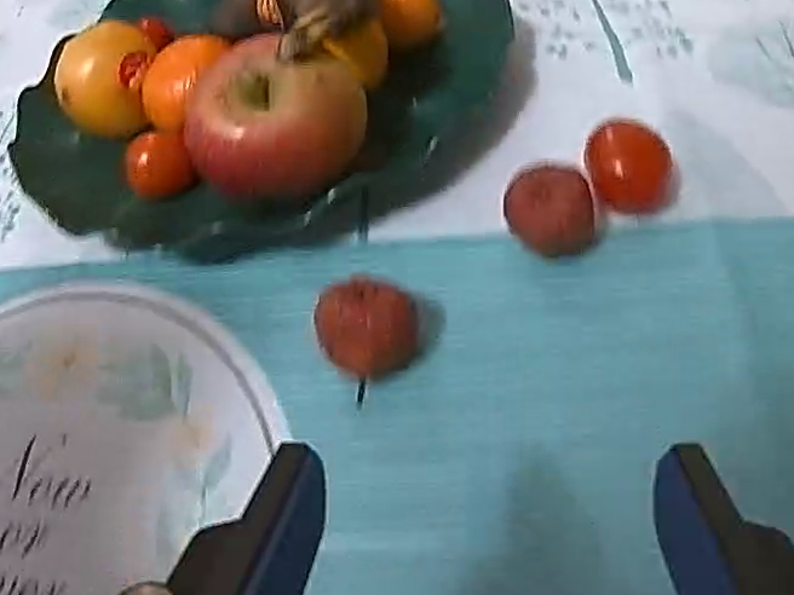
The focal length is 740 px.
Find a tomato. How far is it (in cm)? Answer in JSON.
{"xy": [629, 162], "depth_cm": 25.3}
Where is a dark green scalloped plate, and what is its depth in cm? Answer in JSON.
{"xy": [435, 91], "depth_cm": 31.3}
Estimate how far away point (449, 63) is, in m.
0.324
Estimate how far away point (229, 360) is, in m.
0.237
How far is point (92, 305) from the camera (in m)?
0.256
